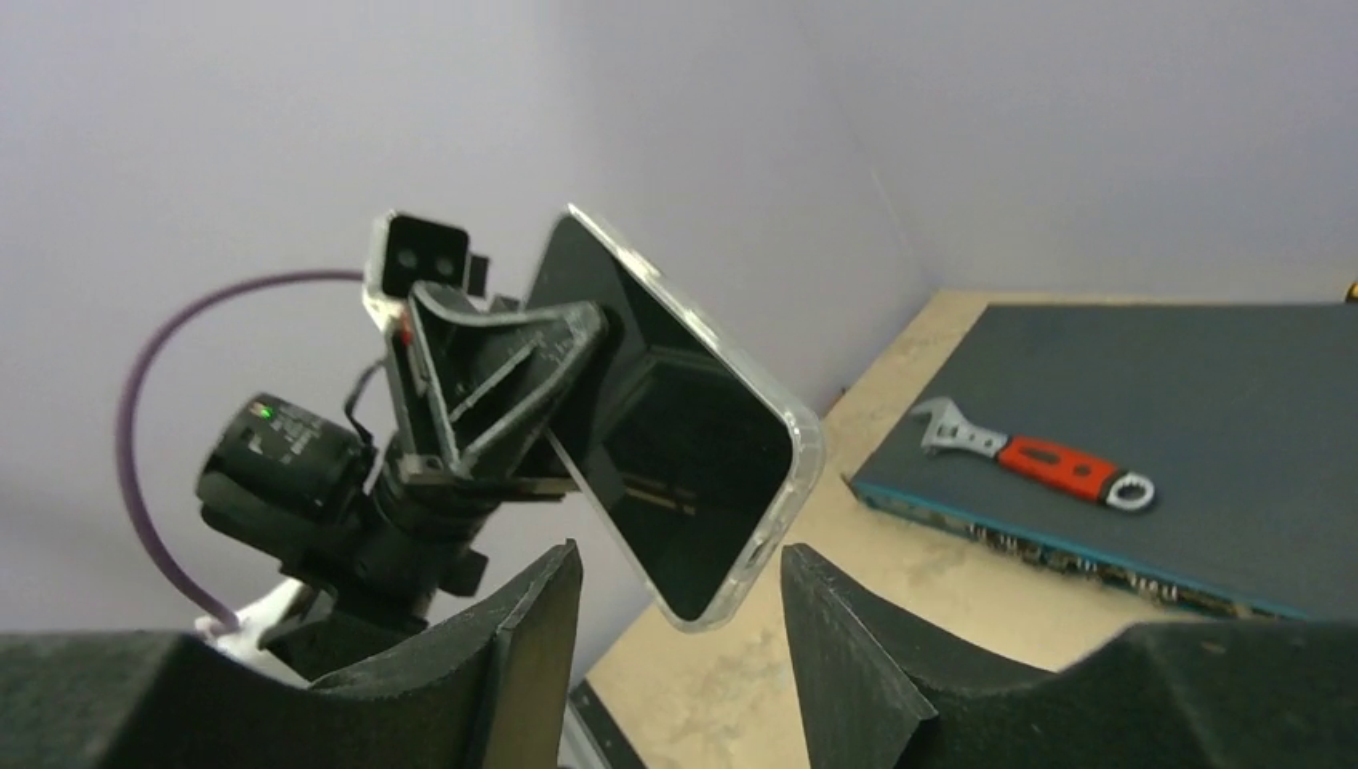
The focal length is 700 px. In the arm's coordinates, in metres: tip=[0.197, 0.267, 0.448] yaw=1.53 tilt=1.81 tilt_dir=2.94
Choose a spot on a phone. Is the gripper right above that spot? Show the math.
Phone: pixel (686, 439)
Spot straight below the gripper: below the picture
Offset right in the picture: about -0.008 m
Offset up in the picture: about 0.051 m
Picture right, in the arm's axes = (cos(yaw), sin(yaw)) = (cos(1.53), sin(1.53)) = (0.041, 0.999)
Picture up, in the arm's axes = (-sin(yaw), cos(yaw)) = (-0.999, 0.041)
Move = offset right * picture right + offset up * picture up = -0.008 * (0.041, 0.999) + 0.051 * (-0.999, 0.041) = (-0.051, -0.006) m
Goal = tip + move = (0.197, 0.267) + (-0.051, -0.006) = (0.146, 0.261) m
Distance to move = sqrt((-0.051)^2 + (-0.006)^2) = 0.051 m
Lined up (within 0.02 m)? 0.051 >= 0.02, so no
